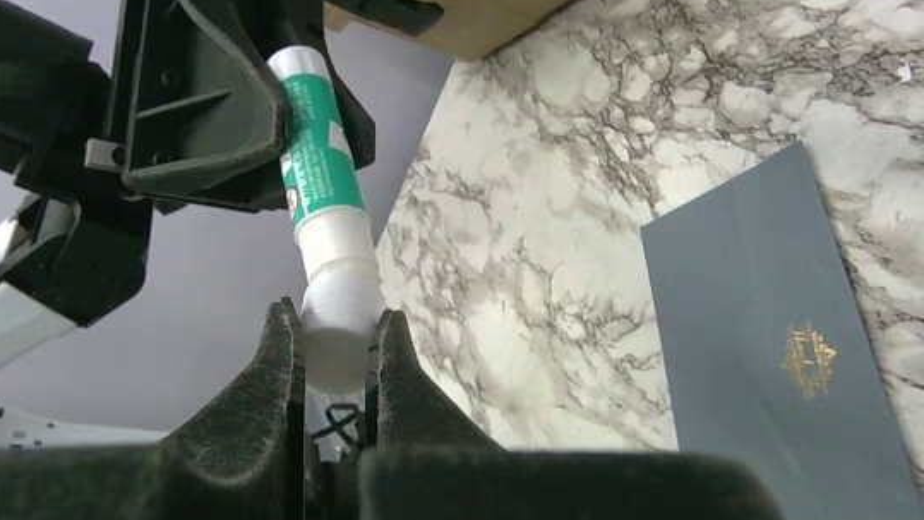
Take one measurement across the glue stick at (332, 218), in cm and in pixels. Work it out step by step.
Real span: about 1.8 cm
Endpoints: (293, 223), (366, 214)
Apparent span = sqrt((366 - 293)^2 + (223 - 214)^2) = 74 px
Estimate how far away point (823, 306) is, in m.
0.316
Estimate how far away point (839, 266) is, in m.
0.314
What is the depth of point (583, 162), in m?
0.502
